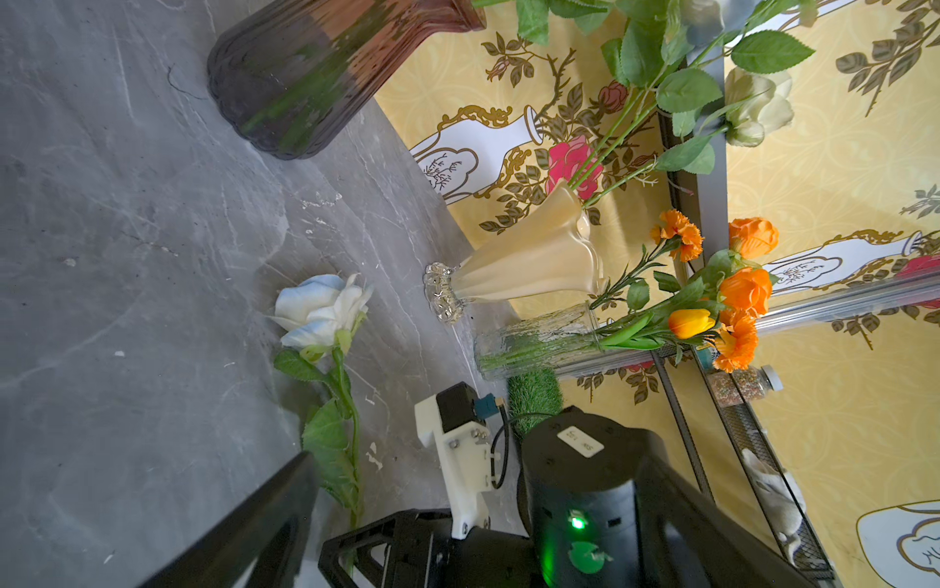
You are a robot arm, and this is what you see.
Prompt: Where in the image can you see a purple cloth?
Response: No purple cloth visible.

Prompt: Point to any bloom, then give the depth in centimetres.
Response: (320,309), 23.9 cm

